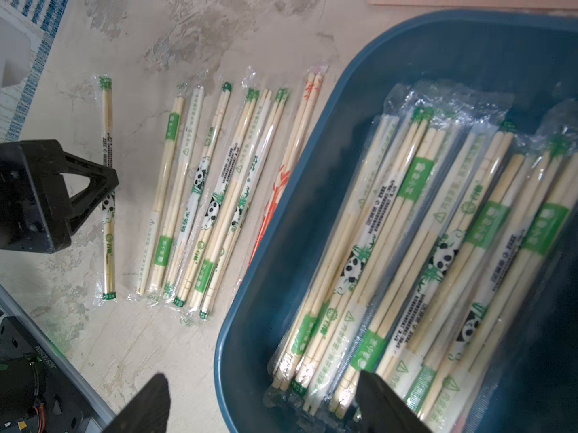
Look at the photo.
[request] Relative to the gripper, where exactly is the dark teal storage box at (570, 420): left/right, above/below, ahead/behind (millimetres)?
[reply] 137 mm right; 35 mm down; 15 mm forward
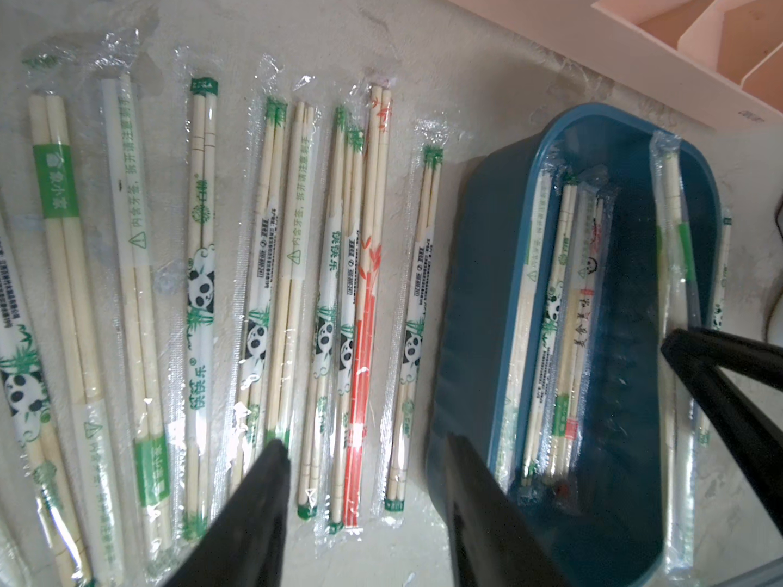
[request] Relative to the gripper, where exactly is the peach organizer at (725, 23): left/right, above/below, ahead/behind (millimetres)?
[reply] 259 mm right; 107 mm up; 245 mm forward
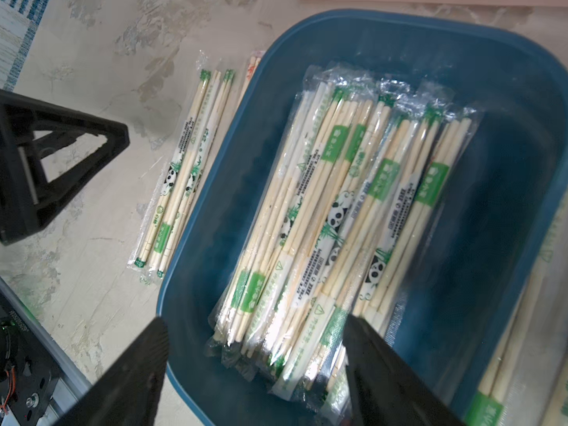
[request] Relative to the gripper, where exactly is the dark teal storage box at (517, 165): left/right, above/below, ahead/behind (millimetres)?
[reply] 142 mm right; 34 mm up; 74 mm forward
